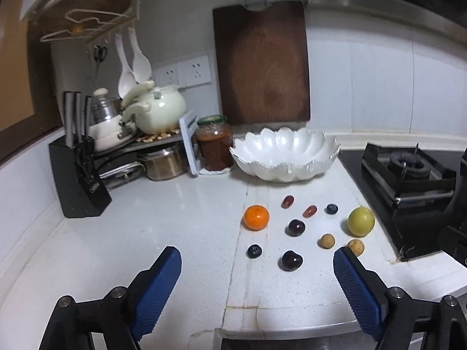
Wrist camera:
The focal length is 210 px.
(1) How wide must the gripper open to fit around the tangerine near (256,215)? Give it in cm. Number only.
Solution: 4.4
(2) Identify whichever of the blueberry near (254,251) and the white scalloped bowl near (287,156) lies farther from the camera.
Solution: white scalloped bowl
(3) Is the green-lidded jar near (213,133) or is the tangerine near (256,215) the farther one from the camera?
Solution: green-lidded jar
